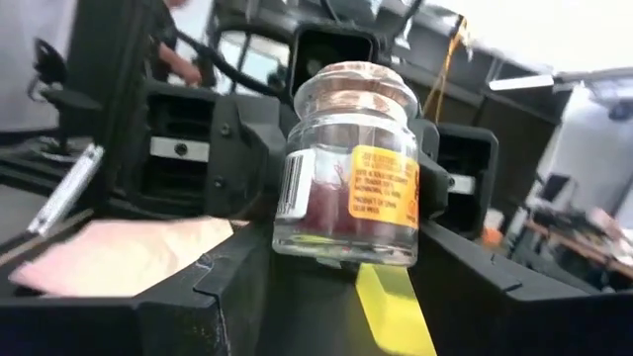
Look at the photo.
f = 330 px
Could a parallel gripper set to 5 cm close around the spice jar? Return a boolean. True
Tell me how far into the scene the spice jar sits, measured from the camera. Maybe 8.1 cm.
